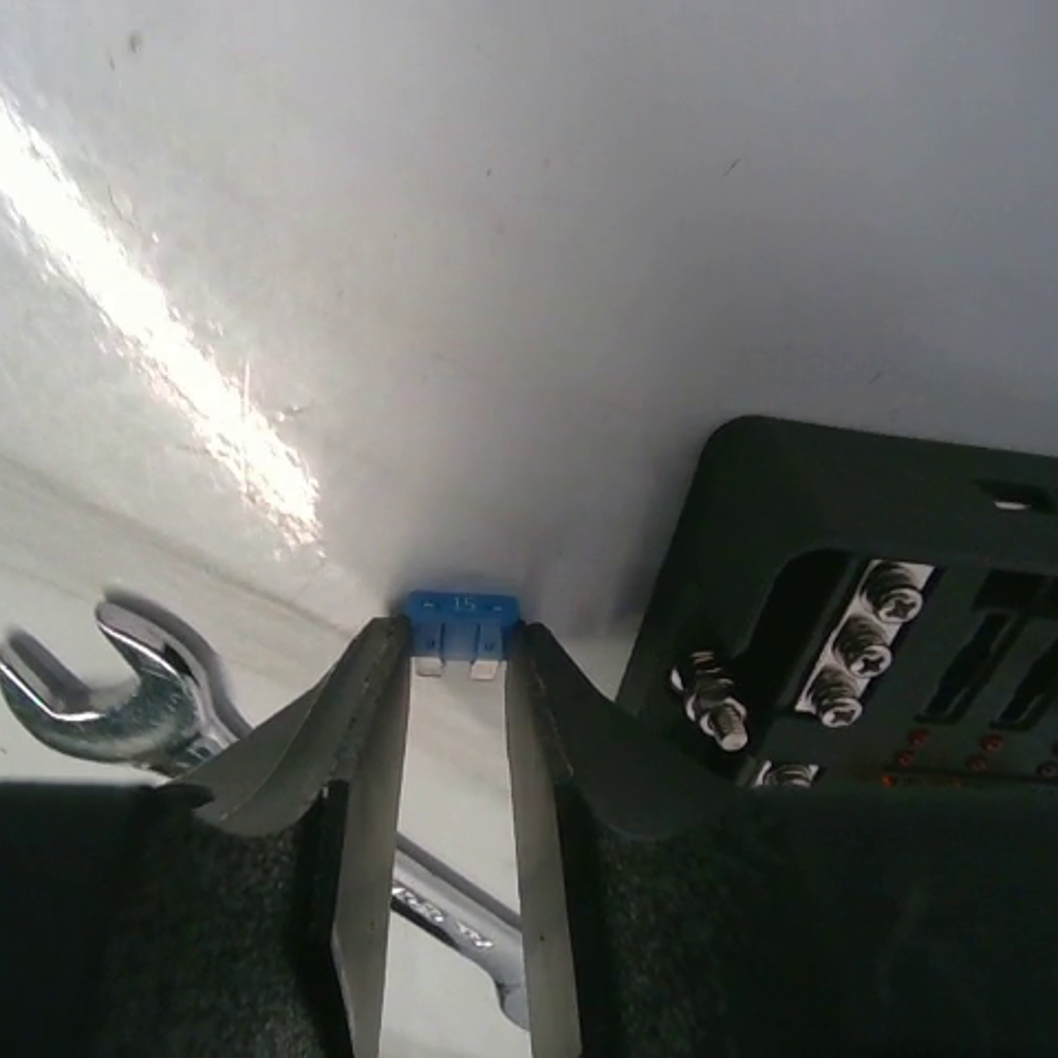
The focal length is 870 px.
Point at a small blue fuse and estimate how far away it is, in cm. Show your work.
Position in the image: (463, 613)
Edge pixels: (456, 660), (460, 592)
Size in the image = sqrt((460 - 456)**2 + (660 - 592)**2) = 68 px
Actual size ~ 1.2 cm
Depth = focal length * actual size / size in the image = 870 * 1.2 / 68 = 15.4 cm
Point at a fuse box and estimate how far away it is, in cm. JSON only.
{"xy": [799, 472], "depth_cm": 11.7}
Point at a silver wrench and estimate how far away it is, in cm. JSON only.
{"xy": [115, 695], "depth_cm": 15.6}
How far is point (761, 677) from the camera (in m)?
0.133
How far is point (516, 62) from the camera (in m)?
0.102
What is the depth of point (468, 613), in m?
0.145
